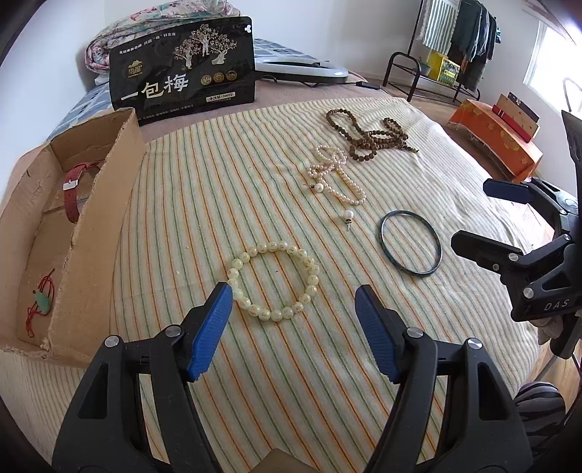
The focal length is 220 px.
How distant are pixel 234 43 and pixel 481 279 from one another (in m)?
0.446

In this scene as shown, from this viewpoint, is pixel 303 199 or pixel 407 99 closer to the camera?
pixel 303 199

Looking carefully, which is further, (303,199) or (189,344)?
(303,199)

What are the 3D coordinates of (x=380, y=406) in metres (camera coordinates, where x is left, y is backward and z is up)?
(-0.058, -0.103, -0.115)

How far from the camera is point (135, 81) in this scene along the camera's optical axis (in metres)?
0.221

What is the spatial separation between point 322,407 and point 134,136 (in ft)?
0.947

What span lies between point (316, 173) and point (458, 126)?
1666mm

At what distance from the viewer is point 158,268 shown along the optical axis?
0.144 metres

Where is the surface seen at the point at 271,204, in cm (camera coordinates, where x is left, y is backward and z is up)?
(1.7, -18.9, 2.1)

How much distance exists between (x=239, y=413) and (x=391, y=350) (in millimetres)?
99

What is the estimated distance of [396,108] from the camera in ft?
1.180

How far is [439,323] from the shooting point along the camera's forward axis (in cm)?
13.8

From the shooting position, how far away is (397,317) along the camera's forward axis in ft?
0.263

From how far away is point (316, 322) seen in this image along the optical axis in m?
0.137

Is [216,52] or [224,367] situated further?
[216,52]

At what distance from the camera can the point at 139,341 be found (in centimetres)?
6.6

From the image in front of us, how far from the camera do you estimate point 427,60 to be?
51.85 inches
